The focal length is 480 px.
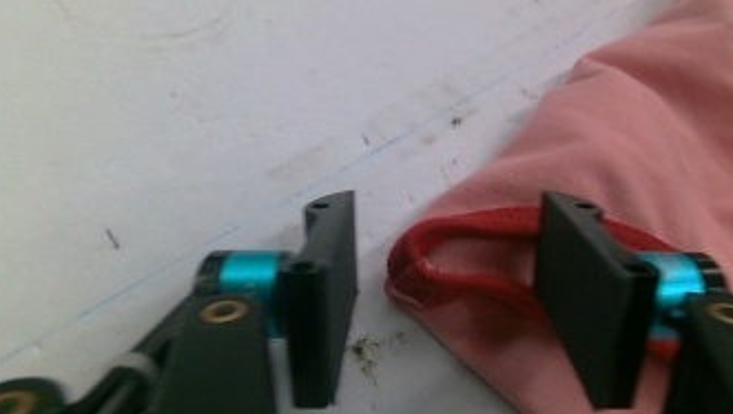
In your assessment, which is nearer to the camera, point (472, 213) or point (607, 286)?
point (607, 286)

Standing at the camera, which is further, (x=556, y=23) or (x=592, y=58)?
(x=556, y=23)

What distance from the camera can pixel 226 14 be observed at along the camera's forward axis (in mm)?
151

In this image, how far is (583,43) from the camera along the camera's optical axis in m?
0.182

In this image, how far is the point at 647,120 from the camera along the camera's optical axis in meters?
0.127

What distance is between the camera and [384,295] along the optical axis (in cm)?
10.2

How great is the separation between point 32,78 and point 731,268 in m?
0.180

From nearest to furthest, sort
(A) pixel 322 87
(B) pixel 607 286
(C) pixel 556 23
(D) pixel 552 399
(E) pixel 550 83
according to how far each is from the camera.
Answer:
(B) pixel 607 286 → (D) pixel 552 399 → (A) pixel 322 87 → (E) pixel 550 83 → (C) pixel 556 23

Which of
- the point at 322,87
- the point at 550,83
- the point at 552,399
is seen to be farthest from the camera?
the point at 550,83

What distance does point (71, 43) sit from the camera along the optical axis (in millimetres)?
133

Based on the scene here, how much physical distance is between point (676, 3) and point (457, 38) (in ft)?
0.302

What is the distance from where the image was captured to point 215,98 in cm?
13.2

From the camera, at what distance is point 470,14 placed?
6.96 inches

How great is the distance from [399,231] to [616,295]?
0.192ft

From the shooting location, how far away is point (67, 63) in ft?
0.423

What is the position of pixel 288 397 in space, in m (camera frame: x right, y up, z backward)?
(-0.015, -0.036, -0.091)

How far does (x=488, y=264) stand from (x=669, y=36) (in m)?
0.118

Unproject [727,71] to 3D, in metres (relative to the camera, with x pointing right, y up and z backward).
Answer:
(0.113, 0.042, -0.143)

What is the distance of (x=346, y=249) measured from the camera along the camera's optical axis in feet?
0.282

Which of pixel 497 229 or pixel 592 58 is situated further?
pixel 592 58

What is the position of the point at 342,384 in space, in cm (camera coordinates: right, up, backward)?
(-0.5, -3.6, -9.7)

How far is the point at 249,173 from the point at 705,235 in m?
0.116

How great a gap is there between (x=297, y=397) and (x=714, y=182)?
0.432 feet
